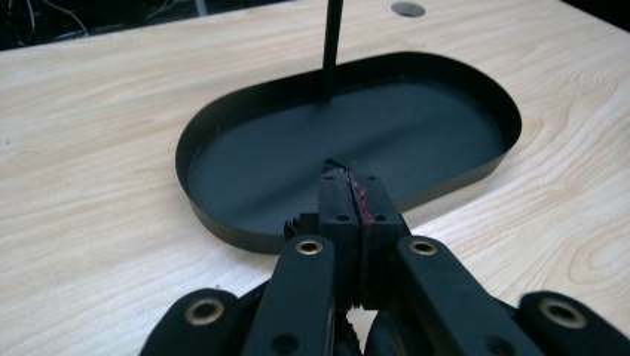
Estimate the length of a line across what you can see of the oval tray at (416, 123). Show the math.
Physical size ≈ 30.0 cm
Edges: (187, 195), (503, 90)
Size in the image = sqrt((503 - 187)^2 + (195 - 90)^2) = 333 px
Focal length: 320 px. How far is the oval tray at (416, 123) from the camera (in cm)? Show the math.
Depth = focal length * physical size / size in the image = 320 * 30.0 / 333 = 28.8 cm
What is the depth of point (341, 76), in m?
0.319
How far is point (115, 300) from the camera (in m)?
0.196
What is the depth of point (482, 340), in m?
0.047
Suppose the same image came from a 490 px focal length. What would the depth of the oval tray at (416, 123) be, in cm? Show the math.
Depth = focal length * physical size / size in the image = 490 * 30.0 / 333 = 44.1 cm
